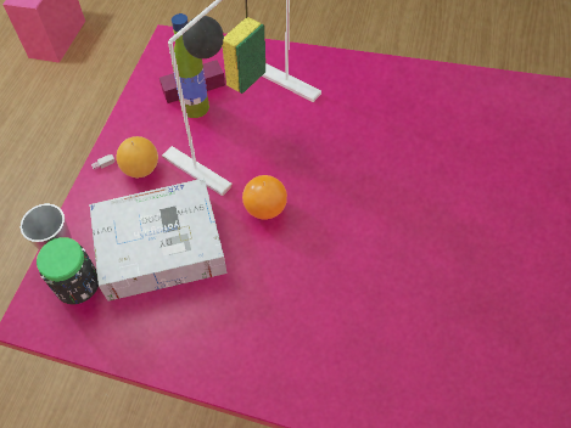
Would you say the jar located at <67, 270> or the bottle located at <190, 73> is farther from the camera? the bottle
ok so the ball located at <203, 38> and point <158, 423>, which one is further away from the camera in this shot point <158, 423>
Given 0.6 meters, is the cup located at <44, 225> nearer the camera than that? no
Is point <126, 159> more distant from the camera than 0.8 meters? yes
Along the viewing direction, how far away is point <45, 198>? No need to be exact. 2.16 meters
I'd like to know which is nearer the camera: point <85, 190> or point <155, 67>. point <85, 190>
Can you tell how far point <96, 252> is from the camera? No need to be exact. 0.95 meters
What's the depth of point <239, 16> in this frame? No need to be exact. 2.73 meters
